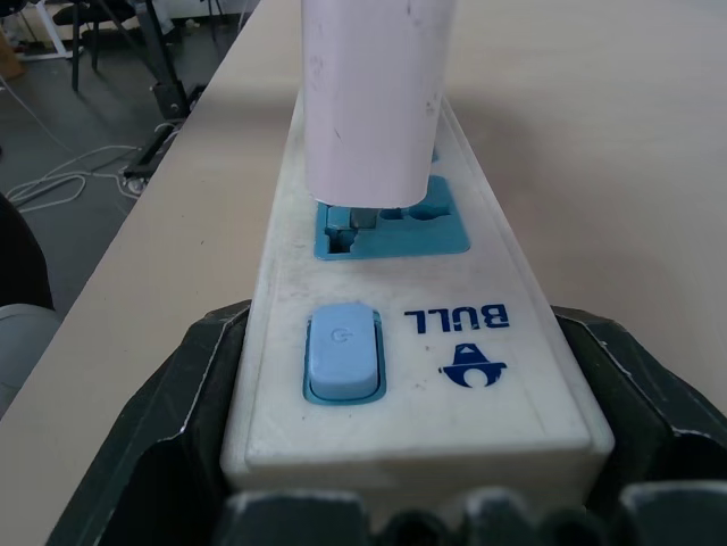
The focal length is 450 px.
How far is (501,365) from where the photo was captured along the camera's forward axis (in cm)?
7.0

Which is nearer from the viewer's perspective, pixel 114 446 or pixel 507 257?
pixel 114 446

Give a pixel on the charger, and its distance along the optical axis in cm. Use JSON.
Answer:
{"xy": [370, 91], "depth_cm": 6.5}

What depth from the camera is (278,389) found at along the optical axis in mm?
68

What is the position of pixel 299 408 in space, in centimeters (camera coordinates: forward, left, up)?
(6.6, 0.9, -2.0)

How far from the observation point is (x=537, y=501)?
66 millimetres

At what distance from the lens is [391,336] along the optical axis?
0.076 meters

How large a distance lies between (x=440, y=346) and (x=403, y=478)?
2.1 centimetres

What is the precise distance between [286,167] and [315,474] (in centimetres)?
8.6

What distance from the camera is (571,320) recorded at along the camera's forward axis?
7.8 cm

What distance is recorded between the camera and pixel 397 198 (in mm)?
76

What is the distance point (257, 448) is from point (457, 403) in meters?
0.029

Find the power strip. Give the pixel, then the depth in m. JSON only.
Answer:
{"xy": [453, 342], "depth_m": 0.074}

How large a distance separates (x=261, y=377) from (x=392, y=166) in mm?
39

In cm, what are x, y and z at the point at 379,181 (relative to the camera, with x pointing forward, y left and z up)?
(7.4, -0.4, 1.5)

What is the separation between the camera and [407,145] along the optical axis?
6.9 centimetres

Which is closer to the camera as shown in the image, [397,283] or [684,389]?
[684,389]

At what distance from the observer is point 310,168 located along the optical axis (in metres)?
0.077
